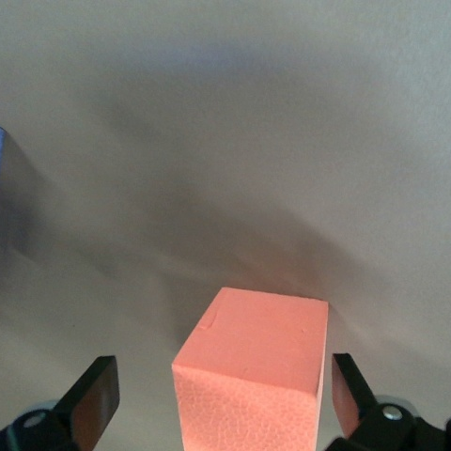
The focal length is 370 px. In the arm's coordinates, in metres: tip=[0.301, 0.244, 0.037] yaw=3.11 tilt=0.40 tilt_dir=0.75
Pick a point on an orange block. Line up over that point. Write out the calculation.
Orange block: at (253, 371)
Where the gripper would land: (226, 359)
Offset right in the image ≈ 0.017 m
Offset up in the image ≈ 0.012 m (as if seen from straight overhead; perspective puts the point's pixel below the landing spot)
Image right, in the arm's axes = (cos(yaw), sin(yaw)) = (cos(3.11), sin(3.11)) = (-1.000, 0.032)
Image up, in the arm's axes = (-sin(yaw), cos(yaw)) = (-0.032, -1.000)
Move = offset right * image right + offset up * image up = 0.017 * (-1.000, 0.032) + 0.012 * (-0.032, -1.000) = (-0.017, -0.011) m
Target = tip + move = (0.301, 0.244) + (-0.017, -0.011) = (0.284, 0.233) m
Distance to move = sqrt((-0.017)^2 + (-0.011)^2) = 0.02025 m
Already lined up (within 0.02 m)? 0.02025 >= 0.02, so no
